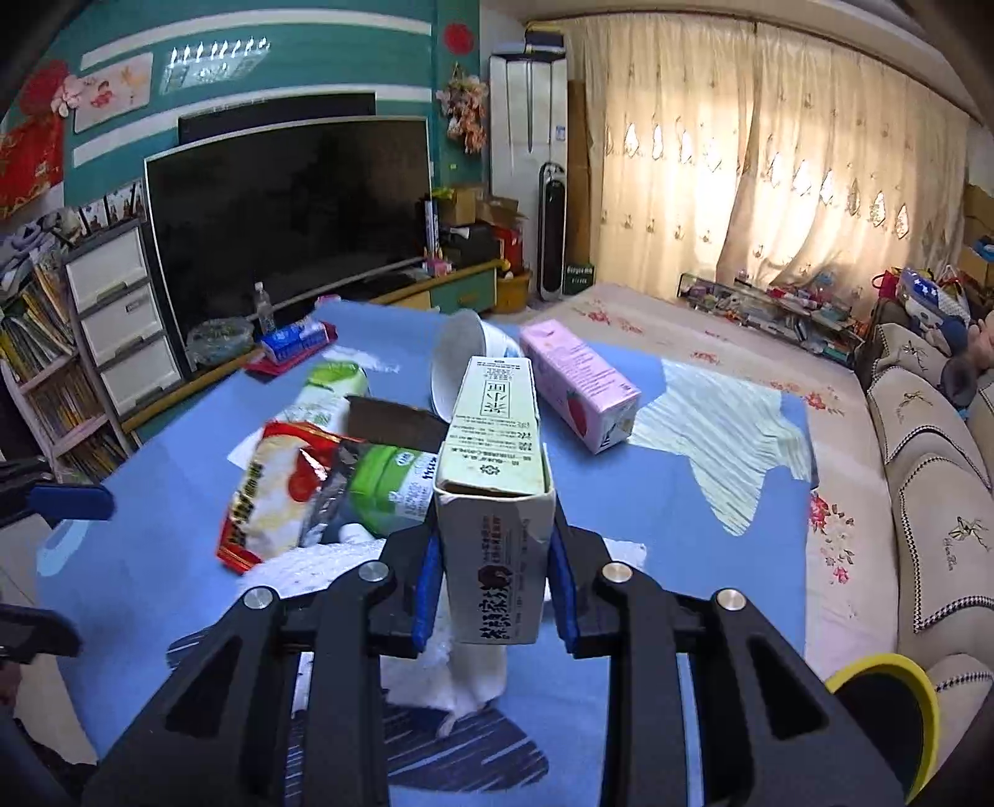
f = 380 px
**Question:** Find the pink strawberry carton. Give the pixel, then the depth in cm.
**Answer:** 581,395, 27.7 centimeters

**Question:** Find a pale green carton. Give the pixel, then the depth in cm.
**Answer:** 494,491, 8.7 centimeters

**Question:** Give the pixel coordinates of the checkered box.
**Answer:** not found

